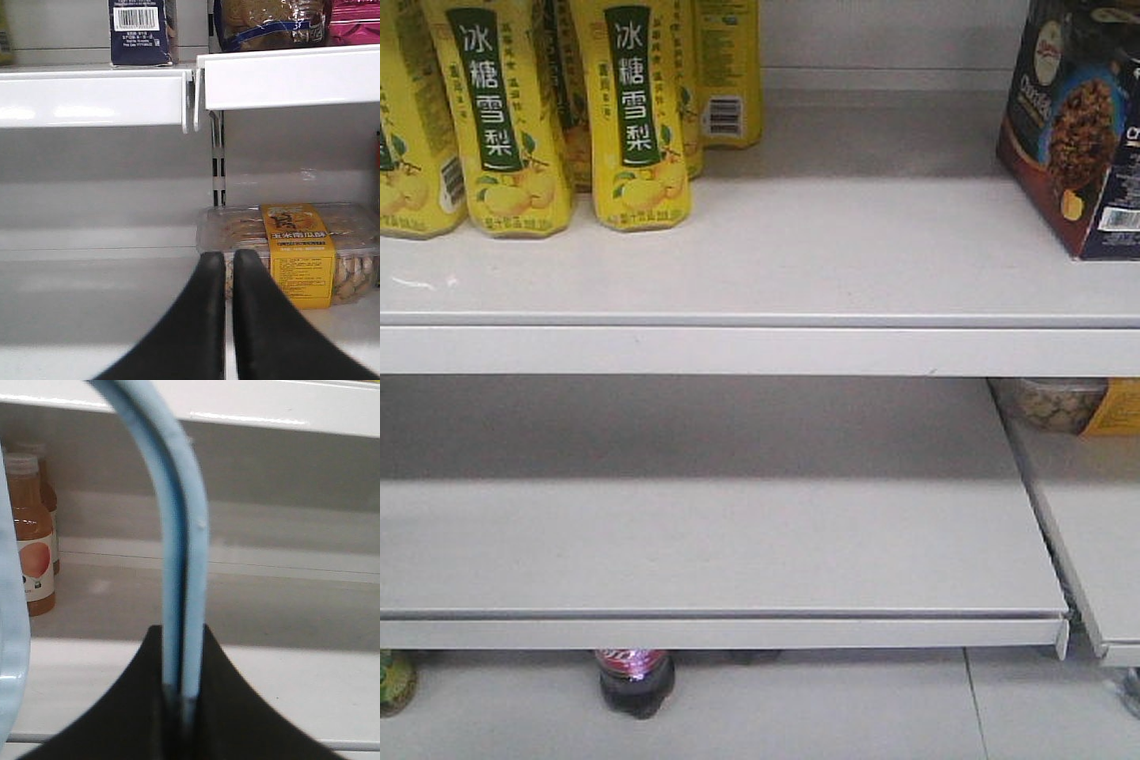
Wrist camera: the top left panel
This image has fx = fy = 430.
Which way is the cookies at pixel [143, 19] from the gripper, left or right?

Left.

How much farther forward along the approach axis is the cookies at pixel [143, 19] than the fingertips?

22.2 cm.

